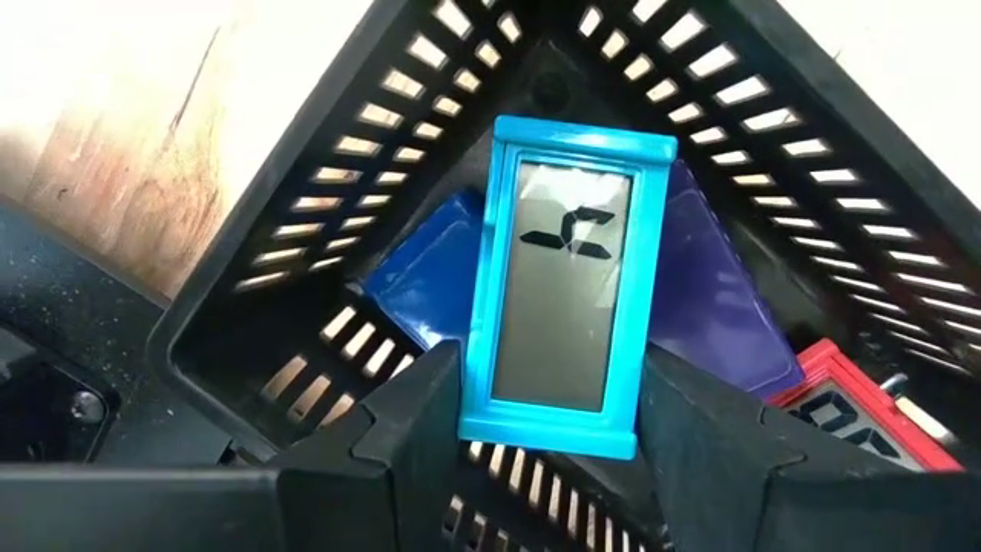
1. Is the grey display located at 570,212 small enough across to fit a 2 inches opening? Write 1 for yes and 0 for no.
1
